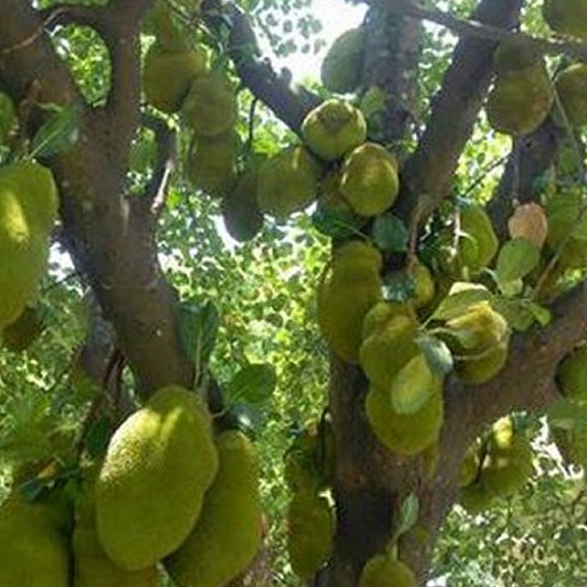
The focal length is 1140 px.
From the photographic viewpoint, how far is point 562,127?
2.17 meters

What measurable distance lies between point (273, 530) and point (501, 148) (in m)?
1.39

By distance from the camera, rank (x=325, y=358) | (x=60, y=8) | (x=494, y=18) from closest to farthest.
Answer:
1. (x=60, y=8)
2. (x=494, y=18)
3. (x=325, y=358)

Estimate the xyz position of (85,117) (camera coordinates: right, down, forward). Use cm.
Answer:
(-27, -23, 147)

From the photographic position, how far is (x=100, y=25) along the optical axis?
4.98 ft

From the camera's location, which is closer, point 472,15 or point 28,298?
point 28,298

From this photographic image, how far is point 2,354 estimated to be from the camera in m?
3.17

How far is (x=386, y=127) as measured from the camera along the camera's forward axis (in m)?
2.15

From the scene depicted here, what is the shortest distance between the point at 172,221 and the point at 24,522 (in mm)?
2089

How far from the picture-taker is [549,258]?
1.98m

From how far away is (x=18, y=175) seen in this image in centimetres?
125

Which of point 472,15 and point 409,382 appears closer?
point 409,382

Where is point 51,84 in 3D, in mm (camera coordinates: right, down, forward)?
(-304, -262, 1420)

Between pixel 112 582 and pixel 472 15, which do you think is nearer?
pixel 112 582

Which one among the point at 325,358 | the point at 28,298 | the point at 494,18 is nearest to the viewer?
the point at 28,298

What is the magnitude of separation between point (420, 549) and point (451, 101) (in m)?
0.73

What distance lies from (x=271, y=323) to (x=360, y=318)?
1.83 m

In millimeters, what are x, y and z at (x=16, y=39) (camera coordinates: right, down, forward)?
(-341, -313, 1393)

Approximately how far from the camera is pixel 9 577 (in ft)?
4.28

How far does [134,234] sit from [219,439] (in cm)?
29

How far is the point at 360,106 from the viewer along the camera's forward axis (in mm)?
2142

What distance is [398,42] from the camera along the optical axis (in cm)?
224

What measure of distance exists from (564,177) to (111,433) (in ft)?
3.70
